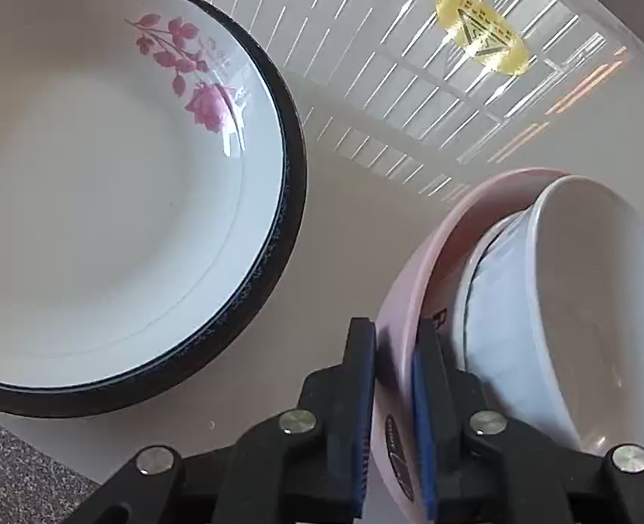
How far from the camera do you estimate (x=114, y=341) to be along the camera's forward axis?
0.14 meters

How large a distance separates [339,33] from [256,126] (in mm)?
131

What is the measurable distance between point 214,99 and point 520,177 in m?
0.13

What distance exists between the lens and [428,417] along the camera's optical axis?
0.08 metres

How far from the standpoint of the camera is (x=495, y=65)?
1.042 feet

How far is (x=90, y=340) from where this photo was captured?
0.14 meters

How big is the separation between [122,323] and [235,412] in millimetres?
54

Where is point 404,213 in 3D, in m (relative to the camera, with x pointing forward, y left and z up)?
(0.232, -0.042, 0.025)

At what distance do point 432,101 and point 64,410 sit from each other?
25.7 cm

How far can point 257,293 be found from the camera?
15.4 cm

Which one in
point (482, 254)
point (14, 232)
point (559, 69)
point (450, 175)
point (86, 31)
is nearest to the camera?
point (482, 254)

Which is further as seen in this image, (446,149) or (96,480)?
(446,149)

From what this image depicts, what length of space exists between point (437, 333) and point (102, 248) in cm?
12.1

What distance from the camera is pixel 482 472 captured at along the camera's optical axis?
0.07 meters

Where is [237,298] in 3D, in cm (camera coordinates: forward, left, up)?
(14.6, 2.7, -1.2)

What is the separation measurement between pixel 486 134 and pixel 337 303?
0.16m

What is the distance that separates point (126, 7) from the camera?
0.17 metres

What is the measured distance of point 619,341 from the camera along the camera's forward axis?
0.510 feet

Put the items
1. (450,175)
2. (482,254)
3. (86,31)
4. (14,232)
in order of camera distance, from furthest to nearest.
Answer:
(450,175)
(86,31)
(14,232)
(482,254)

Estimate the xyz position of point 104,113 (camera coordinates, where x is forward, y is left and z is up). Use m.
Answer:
(0.175, 0.095, 0.059)

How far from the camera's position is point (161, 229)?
6.64 inches

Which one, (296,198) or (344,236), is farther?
(344,236)

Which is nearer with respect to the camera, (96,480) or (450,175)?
(96,480)
